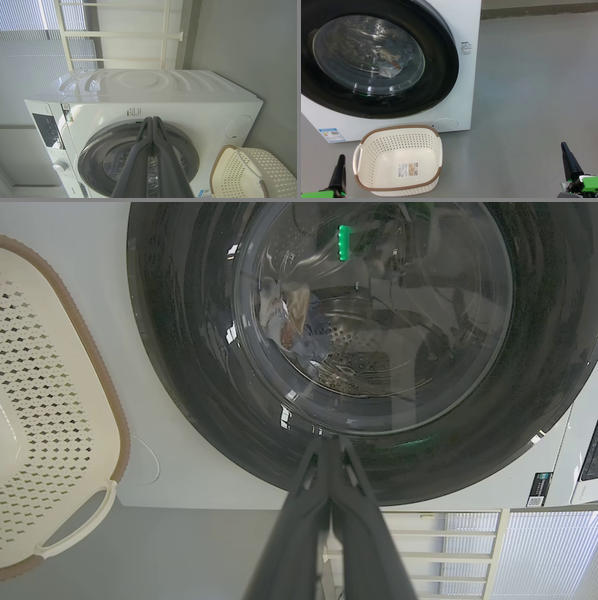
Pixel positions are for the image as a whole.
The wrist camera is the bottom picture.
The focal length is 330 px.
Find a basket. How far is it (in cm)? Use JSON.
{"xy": [9, 373], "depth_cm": 38.8}
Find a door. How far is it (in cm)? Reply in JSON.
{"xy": [191, 373], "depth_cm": 36.6}
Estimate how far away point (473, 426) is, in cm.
37.2
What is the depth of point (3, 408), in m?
0.394
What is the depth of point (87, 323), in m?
0.389
